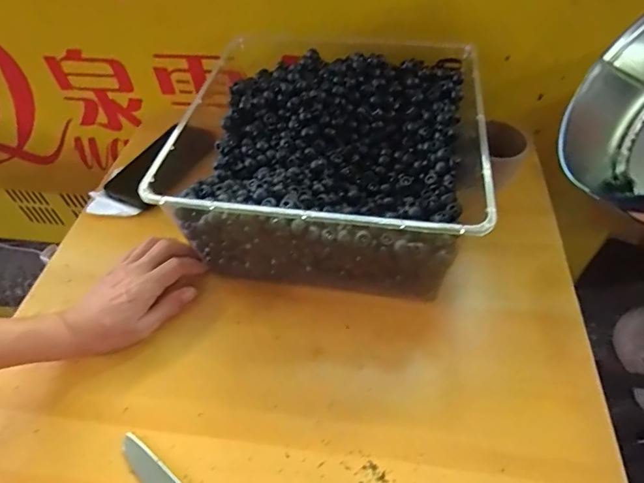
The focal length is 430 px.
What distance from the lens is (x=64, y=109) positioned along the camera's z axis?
0.726 m

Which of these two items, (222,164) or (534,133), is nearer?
(222,164)

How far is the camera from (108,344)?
0.420 metres

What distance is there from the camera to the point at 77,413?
0.397 m

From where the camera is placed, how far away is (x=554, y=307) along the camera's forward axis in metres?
0.437

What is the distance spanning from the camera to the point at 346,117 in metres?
0.507

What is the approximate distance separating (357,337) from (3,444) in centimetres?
33.6

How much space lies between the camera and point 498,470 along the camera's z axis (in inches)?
13.80

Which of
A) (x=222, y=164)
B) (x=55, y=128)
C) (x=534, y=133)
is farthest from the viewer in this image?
(x=55, y=128)

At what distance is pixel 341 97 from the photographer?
0.506m

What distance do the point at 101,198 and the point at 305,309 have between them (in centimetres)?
31.6

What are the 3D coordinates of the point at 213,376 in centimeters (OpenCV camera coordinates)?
(-10.5, 13.0, 41.1)

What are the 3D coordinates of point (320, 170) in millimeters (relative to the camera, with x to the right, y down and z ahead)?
(-2, -78, 468)

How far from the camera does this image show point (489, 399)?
0.386 m

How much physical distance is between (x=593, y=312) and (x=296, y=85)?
0.917 m

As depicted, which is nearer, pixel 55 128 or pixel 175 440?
pixel 175 440

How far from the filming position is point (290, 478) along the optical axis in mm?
355

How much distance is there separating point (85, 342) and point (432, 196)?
0.370 metres

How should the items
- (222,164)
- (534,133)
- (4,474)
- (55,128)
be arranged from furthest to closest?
(55,128) > (534,133) > (222,164) > (4,474)

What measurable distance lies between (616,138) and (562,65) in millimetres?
171

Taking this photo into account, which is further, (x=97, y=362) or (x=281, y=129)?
(x=281, y=129)

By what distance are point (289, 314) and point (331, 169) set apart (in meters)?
0.170

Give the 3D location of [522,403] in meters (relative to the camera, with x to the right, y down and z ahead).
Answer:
(0.178, 0.144, 0.379)
